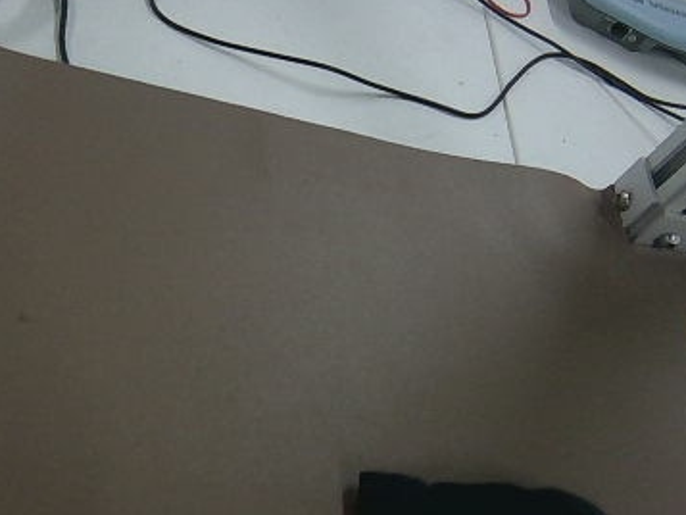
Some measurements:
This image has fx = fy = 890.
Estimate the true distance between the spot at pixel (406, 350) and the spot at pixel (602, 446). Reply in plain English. It comes to 8.3 cm.
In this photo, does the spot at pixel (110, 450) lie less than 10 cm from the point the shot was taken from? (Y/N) N
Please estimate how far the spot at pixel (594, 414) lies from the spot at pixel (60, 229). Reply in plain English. It comes to 21.0 cm.
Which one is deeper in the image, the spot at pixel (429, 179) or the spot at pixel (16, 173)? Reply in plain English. The spot at pixel (429, 179) is the more distant one.
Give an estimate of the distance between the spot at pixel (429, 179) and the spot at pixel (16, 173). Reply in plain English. Approximately 17.0 cm.
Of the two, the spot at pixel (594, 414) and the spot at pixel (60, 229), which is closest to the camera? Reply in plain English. Closer: the spot at pixel (60, 229)
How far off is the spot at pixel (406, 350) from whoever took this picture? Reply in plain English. Somewhere near 32.9 cm.
